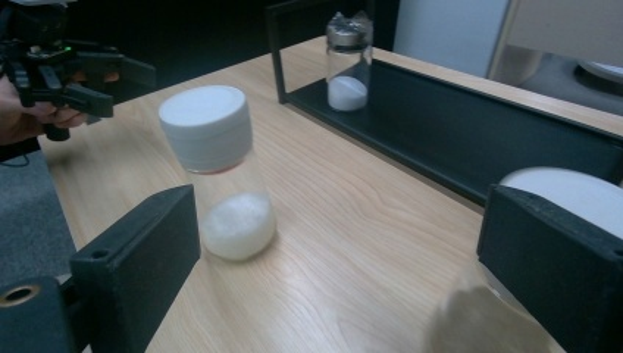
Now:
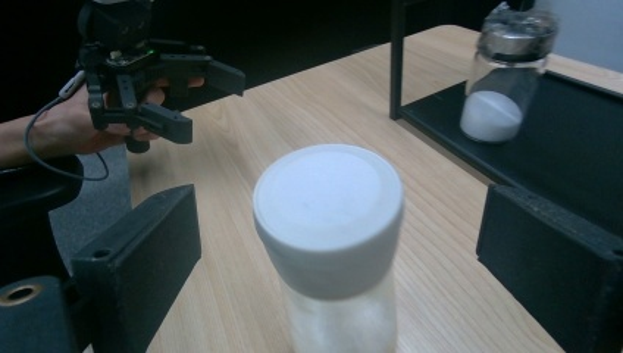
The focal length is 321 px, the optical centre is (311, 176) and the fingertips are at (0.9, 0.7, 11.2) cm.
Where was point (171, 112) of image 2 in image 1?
[93, 91]
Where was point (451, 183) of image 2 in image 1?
[321, 140]
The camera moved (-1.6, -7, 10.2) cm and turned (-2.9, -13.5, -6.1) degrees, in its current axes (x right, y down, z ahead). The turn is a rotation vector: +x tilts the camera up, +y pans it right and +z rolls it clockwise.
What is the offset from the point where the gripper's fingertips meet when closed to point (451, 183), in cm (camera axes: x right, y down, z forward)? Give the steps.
Match in image 1: (321, 140)
Lens distortion: small
Without the rotation = (321, 140) rotated by (2.9, 13.5, 6.1) degrees = (404, 127)
Shift in y = 127 - 183 = -56 px
Pixels from centre = 127 - 176 = -49 px
Depth = (focal length * move down - pixels from centre * move ahead) / shift = (321 * (-7) - (-49) * 10.2) / (-56) = (-2247 - (-499.8)) / (-56) = -1747.2 / (-56) = 31.2 cm
Right of the camera ~ 13.8 cm
Down from the camera ~ 0.6 cm
Offset = (right, down, depth) - fingertips = (13.8, 0.6, 31.2) - (0.9, 0.7, 11.2) = (12.9, -0.1, 20.0) cm
Would the fingertips close on that exact spot? no
